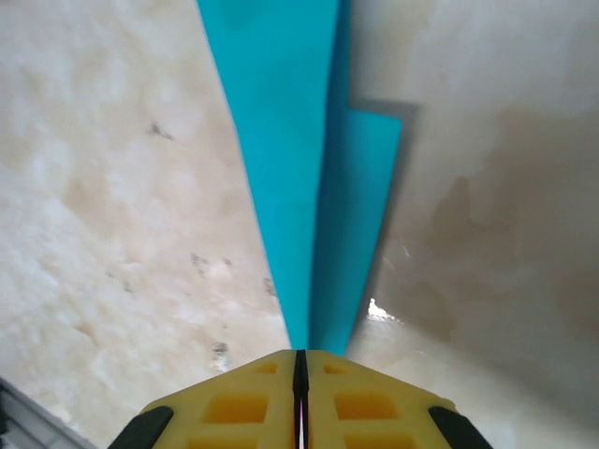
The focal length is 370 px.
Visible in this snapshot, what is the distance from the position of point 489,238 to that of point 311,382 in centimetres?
5.5

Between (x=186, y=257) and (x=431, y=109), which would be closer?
(x=431, y=109)

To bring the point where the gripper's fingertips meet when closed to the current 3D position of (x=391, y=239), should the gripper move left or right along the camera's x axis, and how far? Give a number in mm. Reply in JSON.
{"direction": "right", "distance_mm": 25}

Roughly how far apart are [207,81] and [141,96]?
1.49 inches

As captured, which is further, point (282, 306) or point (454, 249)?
point (282, 306)

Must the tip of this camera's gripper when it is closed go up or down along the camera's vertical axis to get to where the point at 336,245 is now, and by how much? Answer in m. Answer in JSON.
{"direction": "up", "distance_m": 0.030}

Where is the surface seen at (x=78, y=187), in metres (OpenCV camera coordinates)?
(-0.114, -0.021, 0.188)

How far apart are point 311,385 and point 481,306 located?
0.052 meters

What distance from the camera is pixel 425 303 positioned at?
0.102 metres

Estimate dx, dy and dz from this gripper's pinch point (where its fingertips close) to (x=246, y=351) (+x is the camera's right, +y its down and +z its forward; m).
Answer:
(-0.021, 0.013, 0.051)

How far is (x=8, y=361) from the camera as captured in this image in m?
0.297

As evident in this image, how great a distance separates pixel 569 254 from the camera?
8.2 centimetres

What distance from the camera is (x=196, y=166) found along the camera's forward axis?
0.140 metres

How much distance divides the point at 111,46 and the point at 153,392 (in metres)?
0.164

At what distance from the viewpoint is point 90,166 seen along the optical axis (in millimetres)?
179

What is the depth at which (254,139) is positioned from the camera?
112 millimetres

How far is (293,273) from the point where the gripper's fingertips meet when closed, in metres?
0.029

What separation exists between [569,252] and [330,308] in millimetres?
62

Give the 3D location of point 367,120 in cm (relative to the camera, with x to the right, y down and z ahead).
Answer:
(1.8, -2.9, 9.8)

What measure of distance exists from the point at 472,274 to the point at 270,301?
68 mm

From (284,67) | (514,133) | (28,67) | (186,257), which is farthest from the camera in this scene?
(28,67)

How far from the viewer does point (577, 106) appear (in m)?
0.076

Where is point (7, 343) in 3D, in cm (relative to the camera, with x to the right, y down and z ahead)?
(-23.2, 9.2, 29.0)

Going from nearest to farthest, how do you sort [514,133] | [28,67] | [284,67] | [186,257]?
[514,133] < [284,67] < [186,257] < [28,67]

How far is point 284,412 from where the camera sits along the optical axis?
6.2 cm

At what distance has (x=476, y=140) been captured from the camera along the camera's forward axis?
88mm

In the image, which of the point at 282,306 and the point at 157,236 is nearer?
the point at 282,306
